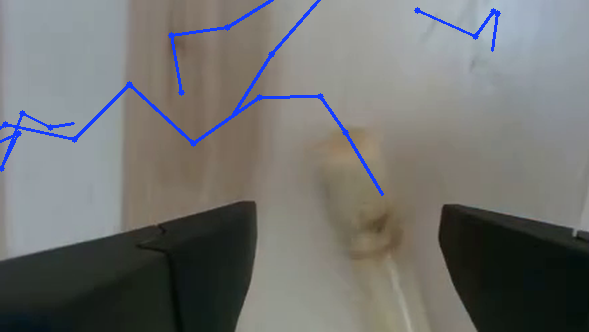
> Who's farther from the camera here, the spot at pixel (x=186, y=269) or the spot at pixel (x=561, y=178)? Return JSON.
{"estimate": "spot at pixel (x=561, y=178)"}
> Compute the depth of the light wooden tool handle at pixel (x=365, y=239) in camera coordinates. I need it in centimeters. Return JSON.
{"estimate_cm": 12.5}
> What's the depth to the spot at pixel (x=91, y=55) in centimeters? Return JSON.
{"estimate_cm": 12.2}
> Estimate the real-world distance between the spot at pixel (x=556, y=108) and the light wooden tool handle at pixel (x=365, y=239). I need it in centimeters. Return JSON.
{"estimate_cm": 6.3}
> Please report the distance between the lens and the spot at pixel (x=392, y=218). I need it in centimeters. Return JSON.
{"estimate_cm": 12.6}
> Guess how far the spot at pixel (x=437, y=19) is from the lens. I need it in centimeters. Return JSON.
{"estimate_cm": 11.2}
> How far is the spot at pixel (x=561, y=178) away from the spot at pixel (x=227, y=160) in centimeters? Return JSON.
{"estimate_cm": 9.5}
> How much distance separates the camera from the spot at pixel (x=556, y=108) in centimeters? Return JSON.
{"estimate_cm": 11.5}
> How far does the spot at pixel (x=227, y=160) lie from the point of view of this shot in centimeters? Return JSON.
{"estimate_cm": 12.7}
